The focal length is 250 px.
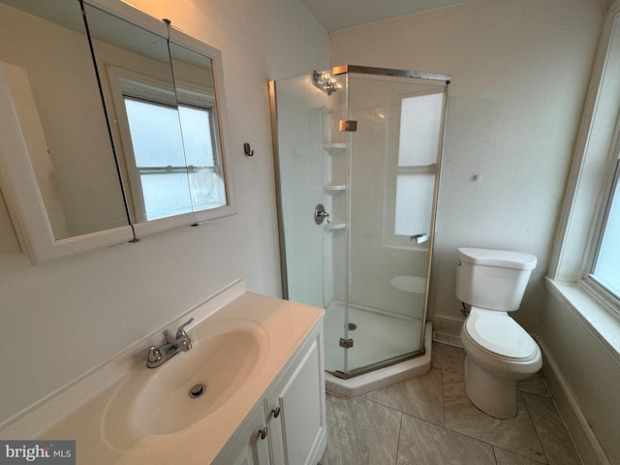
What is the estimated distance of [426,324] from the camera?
84.3 inches

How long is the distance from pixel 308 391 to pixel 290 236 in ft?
2.90

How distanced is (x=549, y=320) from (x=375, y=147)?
1707 mm

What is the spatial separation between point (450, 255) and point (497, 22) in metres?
1.55

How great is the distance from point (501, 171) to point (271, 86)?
1625mm

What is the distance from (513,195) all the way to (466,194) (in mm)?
288

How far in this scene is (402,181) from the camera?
1910 millimetres

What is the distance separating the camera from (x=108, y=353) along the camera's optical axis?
0.77m

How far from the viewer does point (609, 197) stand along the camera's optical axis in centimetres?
146

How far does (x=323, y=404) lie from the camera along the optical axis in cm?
121

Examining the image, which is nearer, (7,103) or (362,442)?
(7,103)

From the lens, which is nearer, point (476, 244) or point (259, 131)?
point (259, 131)

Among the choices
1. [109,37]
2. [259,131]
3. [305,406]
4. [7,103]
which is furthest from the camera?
[259,131]

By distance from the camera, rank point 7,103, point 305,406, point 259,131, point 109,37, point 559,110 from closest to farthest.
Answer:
1. point 7,103
2. point 109,37
3. point 305,406
4. point 259,131
5. point 559,110

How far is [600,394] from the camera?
1.18 metres

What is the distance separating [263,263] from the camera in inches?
56.4

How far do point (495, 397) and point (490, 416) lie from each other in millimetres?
120

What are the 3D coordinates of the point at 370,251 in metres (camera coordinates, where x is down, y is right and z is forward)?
(0.16, 0.50, 2.07)

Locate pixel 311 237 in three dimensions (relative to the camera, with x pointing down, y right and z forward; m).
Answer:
(0.04, 0.01, 1.94)

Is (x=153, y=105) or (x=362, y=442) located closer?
(x=153, y=105)

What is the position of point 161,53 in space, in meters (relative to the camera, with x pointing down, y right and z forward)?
(-0.60, -0.50, 0.84)

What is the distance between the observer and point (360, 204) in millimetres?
1953

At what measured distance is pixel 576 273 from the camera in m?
1.64
